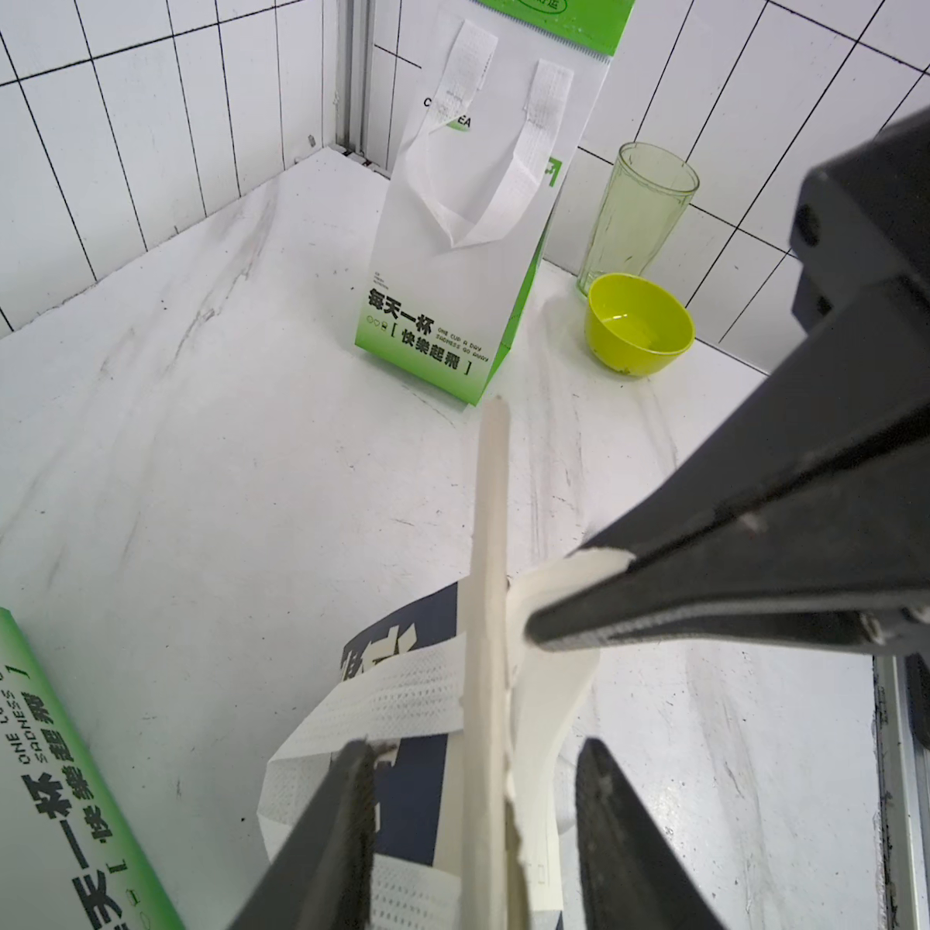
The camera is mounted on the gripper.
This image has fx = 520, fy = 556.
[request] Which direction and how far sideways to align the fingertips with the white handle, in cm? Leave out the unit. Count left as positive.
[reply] -0.5
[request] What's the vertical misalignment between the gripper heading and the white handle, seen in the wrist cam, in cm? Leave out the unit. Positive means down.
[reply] -16.1
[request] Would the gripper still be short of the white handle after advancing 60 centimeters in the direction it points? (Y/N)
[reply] N
